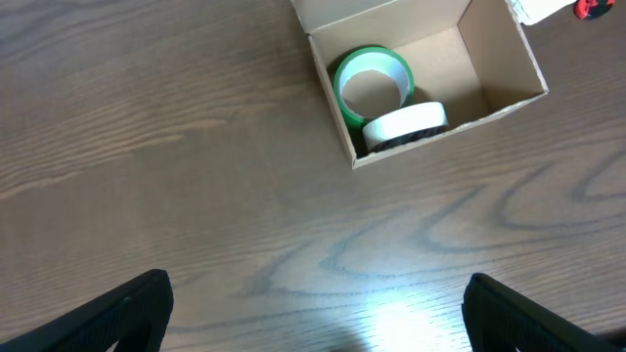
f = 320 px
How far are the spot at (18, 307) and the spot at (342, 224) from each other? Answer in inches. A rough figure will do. 18
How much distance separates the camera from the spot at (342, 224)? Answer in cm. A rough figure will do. 40
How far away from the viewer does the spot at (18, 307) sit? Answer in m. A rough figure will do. 0.43
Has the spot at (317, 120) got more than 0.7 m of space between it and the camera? no
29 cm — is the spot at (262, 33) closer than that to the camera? no
